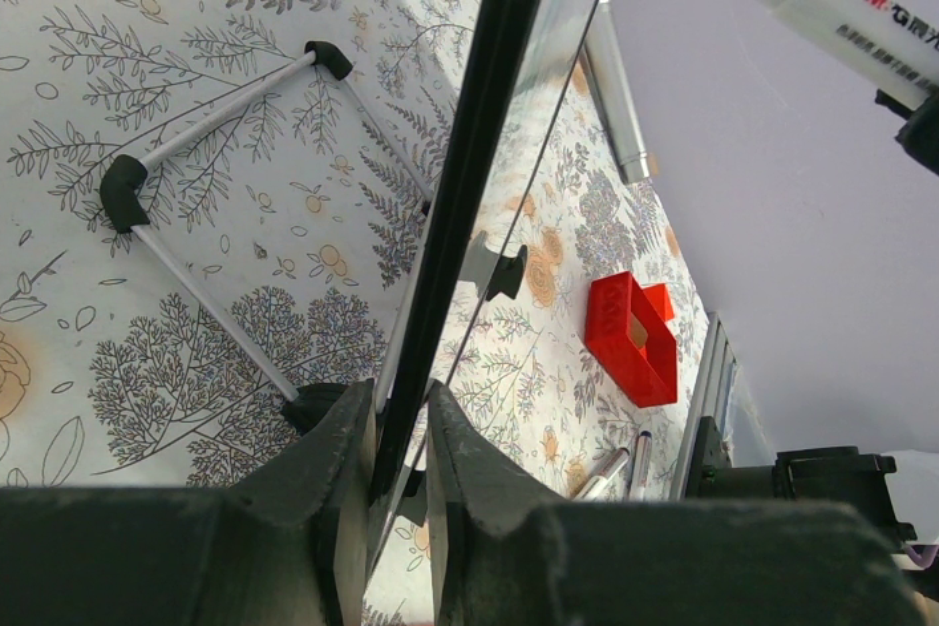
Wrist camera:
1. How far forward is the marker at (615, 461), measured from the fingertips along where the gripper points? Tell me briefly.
The marker at (615, 461): 106 mm.
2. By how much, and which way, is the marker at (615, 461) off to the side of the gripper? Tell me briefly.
153 mm right.
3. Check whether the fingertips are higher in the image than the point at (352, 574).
Yes.
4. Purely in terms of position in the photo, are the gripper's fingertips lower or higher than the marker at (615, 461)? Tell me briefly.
The gripper's fingertips are higher in the photo.
